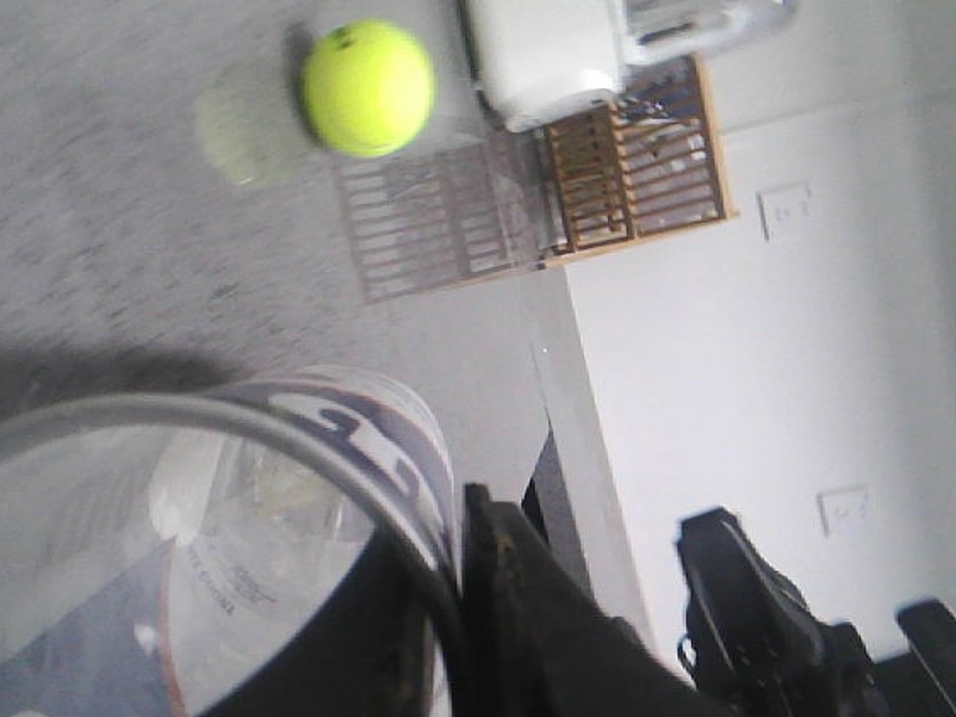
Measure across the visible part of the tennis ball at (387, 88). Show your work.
Actual span ≈ 6.3 cm
Edges: (303, 88), (433, 88)
Span in pixels = 433 − 303 = 130 px
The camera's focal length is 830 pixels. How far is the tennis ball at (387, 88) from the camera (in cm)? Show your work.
Distance = focal length × actual span / span in pixels = 830 × 6.3 / 130 = 40.2 cm
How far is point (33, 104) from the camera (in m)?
0.213
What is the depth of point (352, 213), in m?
0.453
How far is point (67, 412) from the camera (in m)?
0.176
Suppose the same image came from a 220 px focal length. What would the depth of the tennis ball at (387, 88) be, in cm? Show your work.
Distance = focal length × actual span / span in pixels = 220 × 6.3 / 130 = 10.7 cm
